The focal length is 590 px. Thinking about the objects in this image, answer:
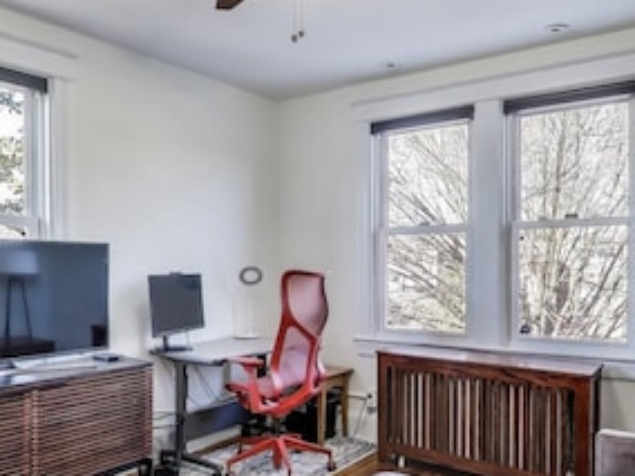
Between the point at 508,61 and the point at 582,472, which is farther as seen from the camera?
the point at 508,61

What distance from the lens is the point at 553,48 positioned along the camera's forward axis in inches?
136

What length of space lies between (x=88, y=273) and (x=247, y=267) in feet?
4.87

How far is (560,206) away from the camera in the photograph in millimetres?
3484

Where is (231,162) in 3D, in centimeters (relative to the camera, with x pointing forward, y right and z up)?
(437, -61, 54)

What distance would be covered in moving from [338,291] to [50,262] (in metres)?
2.04

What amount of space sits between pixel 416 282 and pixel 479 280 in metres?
0.49

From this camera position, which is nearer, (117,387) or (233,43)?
(117,387)

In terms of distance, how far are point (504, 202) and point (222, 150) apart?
6.58 ft

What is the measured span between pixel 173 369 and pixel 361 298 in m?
1.38

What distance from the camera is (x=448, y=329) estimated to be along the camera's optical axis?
12.7 ft

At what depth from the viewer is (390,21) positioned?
3.17 meters

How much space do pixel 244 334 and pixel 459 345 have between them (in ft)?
5.26

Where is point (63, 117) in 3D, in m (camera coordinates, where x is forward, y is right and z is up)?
(3.36, -1.38, 0.65)

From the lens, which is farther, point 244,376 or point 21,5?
point 244,376

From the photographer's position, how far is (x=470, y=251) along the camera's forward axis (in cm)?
375

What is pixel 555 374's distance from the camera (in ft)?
9.76

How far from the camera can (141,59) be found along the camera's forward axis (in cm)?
379

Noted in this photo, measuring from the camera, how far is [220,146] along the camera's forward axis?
14.1 feet

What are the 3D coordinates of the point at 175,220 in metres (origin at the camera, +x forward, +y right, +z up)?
(3.93, -0.92, 0.10)

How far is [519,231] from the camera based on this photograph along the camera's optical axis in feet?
11.9
